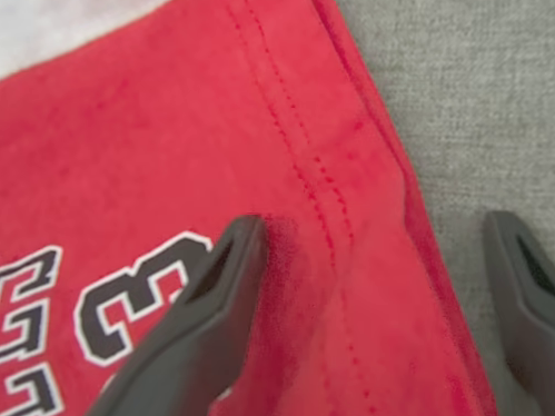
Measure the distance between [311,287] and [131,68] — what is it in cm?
7.0

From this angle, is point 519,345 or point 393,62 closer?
point 519,345

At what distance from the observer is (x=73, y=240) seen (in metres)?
0.12

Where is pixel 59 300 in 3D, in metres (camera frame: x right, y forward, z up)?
(-0.044, 0.119, -0.019)

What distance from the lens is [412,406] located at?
8.4 centimetres

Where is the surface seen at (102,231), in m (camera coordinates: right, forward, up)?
(-0.037, 0.123, -0.005)

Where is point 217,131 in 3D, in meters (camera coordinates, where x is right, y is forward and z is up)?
(-0.013, 0.121, 0.017)

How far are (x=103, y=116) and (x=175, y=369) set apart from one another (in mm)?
75

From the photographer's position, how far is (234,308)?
0.289 feet

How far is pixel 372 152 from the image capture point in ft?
0.34

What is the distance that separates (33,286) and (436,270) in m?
0.08

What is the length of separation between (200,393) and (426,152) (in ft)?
0.19

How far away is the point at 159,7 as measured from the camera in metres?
0.14

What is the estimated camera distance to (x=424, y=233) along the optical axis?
98 millimetres

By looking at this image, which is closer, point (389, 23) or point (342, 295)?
point (342, 295)

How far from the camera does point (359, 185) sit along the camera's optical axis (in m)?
0.10

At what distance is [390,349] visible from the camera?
88 mm

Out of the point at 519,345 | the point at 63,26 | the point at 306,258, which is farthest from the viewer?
the point at 63,26

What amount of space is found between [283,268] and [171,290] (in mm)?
23

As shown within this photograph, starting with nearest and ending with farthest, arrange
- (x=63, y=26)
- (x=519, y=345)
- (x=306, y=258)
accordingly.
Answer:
(x=519, y=345) < (x=306, y=258) < (x=63, y=26)

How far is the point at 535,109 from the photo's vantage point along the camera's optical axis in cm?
9.6

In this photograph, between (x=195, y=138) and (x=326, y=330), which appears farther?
(x=195, y=138)

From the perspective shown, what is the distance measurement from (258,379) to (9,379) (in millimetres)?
52
